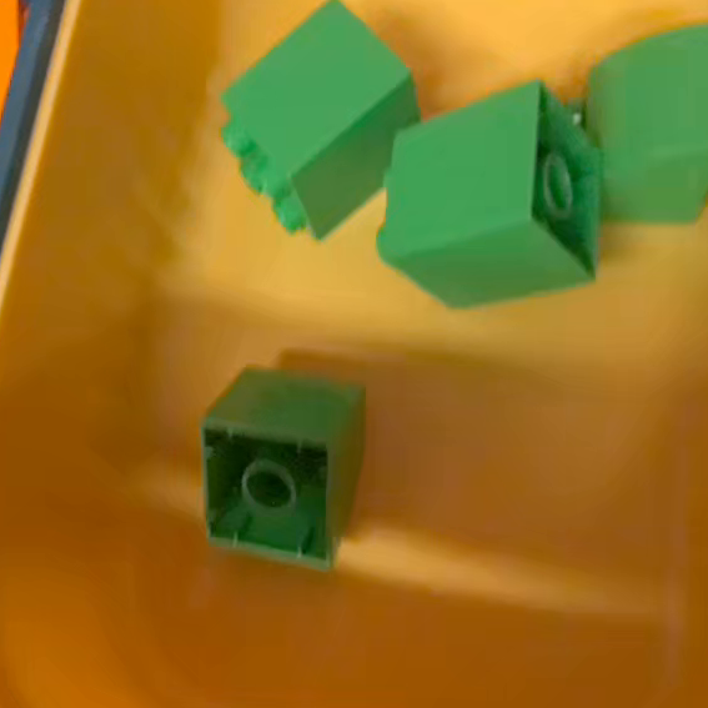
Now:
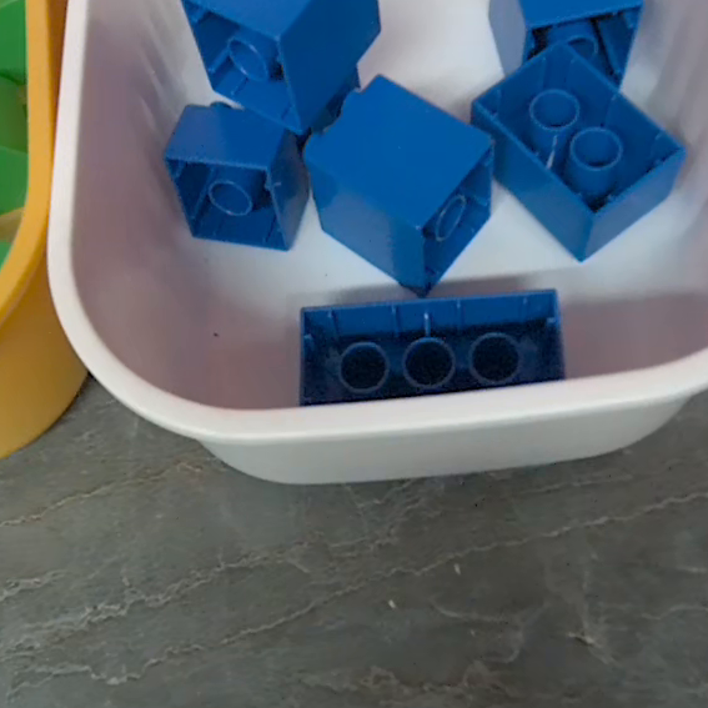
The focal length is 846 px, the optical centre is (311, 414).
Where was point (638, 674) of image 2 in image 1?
out of view
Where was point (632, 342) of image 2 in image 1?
out of view
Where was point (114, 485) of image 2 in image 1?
out of view
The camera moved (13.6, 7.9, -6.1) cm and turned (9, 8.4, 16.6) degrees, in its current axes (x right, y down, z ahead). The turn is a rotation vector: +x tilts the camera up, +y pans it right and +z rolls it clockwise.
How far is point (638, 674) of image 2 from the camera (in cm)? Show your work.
Match in image 1: out of view, so can't triangulate
Depth by eye ~ 19.6 cm
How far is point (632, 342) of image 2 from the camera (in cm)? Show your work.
Match in image 1: out of view, so can't triangulate
Depth by eye ~ 22.1 cm
